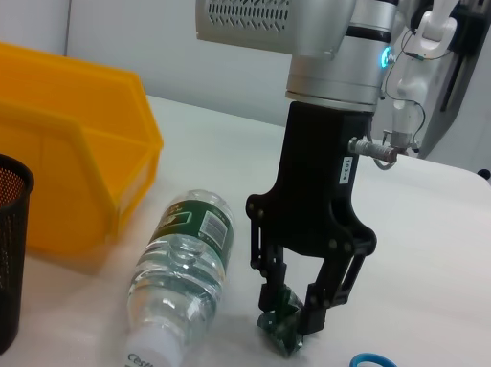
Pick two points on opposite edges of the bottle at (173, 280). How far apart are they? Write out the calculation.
Real span: about 5.7 cm
Endpoints: (135, 270), (221, 293)
Span in the image = sqrt((221 - 135)^2 + (293 - 270)^2) = 89 px
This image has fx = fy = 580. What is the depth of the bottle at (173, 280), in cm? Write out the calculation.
Distance = focal length * real span / span in the image = 580 * 5.7 / 89 = 37.1 cm
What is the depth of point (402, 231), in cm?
58.4
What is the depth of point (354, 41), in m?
0.317
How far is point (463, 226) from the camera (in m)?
0.621
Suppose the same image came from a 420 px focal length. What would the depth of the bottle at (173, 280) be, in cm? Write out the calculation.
Distance = focal length * real span / span in the image = 420 * 5.7 / 89 = 26.9 cm
